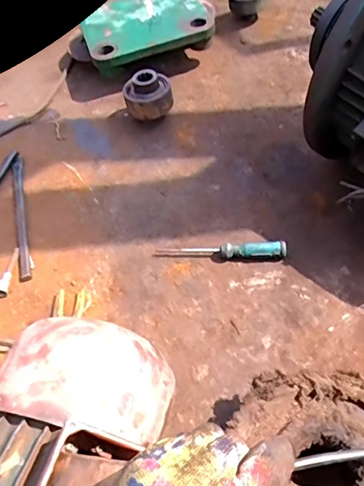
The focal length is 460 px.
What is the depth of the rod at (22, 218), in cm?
89.0
